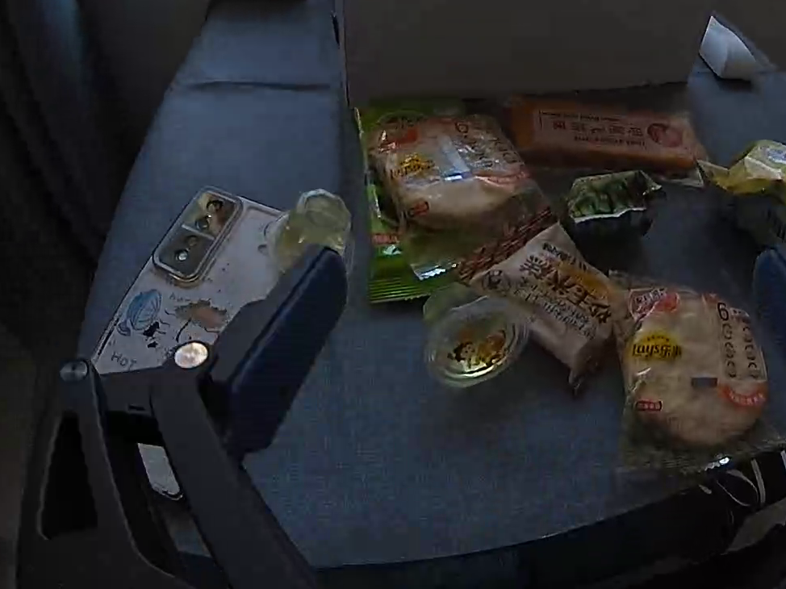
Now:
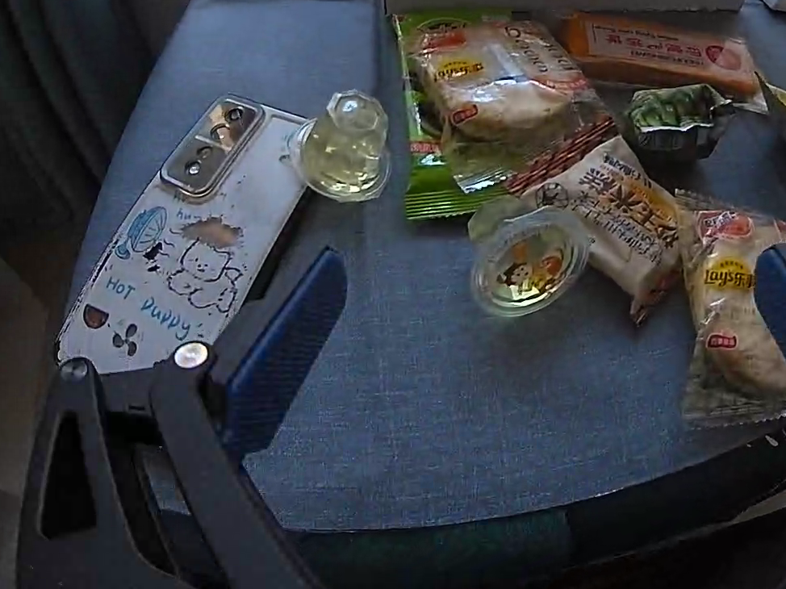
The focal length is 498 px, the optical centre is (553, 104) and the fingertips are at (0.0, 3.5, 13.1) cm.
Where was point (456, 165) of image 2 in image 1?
[412, 254]
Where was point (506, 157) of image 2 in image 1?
[456, 246]
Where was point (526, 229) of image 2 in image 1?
[470, 315]
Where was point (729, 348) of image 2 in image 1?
[655, 412]
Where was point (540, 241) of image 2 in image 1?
[484, 324]
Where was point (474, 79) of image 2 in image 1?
[425, 176]
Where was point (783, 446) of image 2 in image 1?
[717, 494]
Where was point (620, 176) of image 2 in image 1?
[557, 262]
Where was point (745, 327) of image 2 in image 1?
[670, 392]
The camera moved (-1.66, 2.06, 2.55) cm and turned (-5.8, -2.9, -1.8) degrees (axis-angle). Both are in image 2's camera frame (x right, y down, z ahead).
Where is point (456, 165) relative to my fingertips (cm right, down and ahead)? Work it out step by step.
Match in image 1: (412, 254)
Lens distortion: too large to triangulate
Estimated depth ≈ 20.5 cm
Right of the camera = (x - centre x) * depth / focal length = (456 - 553) * 20.5 / 498 = -4.0 cm
Down from the camera = (y - centre y) * depth / focal length = (165 - 104) * 20.5 / 498 = 2.5 cm
Offset = (right, down, depth) - fingertips = (-4.0, 2.5, 20.5) - (0.0, 3.5, 13.1) = (-4.0, -1.0, 7.4) cm
Between the fingers? no
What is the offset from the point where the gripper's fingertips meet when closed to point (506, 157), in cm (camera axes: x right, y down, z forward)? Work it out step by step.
Match in image 1: (456, 246)
Lens distortion: too large to triangulate
Estimated depth ≈ 21.0 cm
Right of the camera = (x - centre x) * depth / focal length = (506 - 553) * 21.0 / 498 = -2.0 cm
Down from the camera = (y - centre y) * depth / focal length = (157 - 104) * 21.0 / 498 = 2.2 cm
Offset = (right, down, depth) - fingertips = (-2.0, 2.2, 21.0) - (0.0, 3.5, 13.1) = (-2.0, -1.3, 7.9) cm
Between the fingers? no
